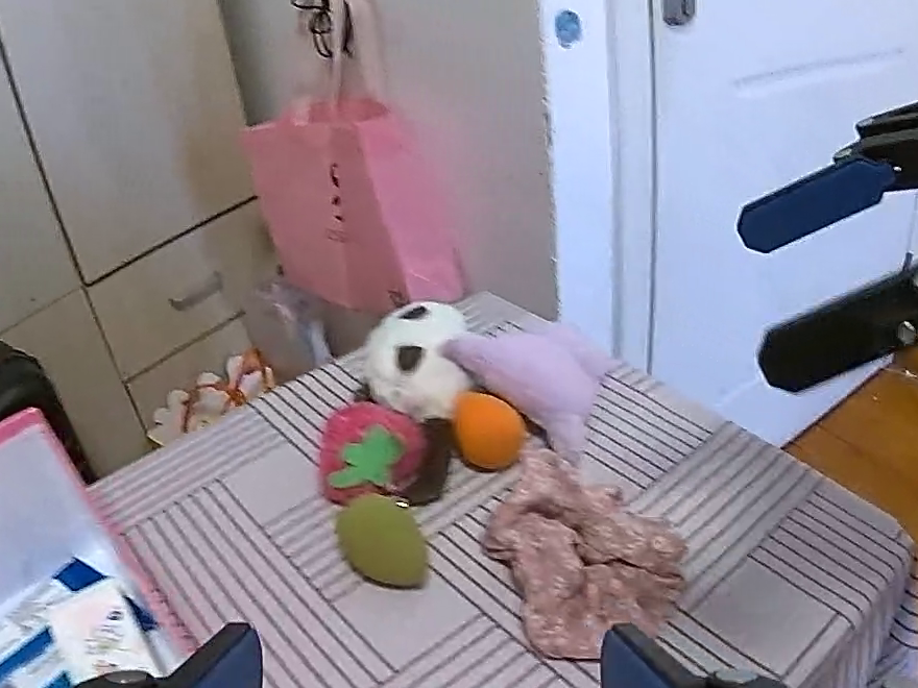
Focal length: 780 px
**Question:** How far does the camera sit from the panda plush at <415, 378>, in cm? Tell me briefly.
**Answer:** The depth of the panda plush at <415, 378> is 47.0 centimeters.

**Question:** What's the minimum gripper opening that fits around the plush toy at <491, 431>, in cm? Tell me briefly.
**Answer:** In reality, the plush toy at <491, 431> is 4.3 centimeters wide.

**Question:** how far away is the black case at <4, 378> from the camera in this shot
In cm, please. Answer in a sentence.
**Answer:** The camera is separated from the black case at <4, 378> by 88.7 centimeters.

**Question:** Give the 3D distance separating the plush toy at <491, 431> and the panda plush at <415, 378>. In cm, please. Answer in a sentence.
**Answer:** The direct distance between the plush toy at <491, 431> and the panda plush at <415, 378> works out to 5.7 centimeters.

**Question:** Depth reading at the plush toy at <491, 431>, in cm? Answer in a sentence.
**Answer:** The distance between the lens and the plush toy at <491, 431> is 45.4 centimeters.

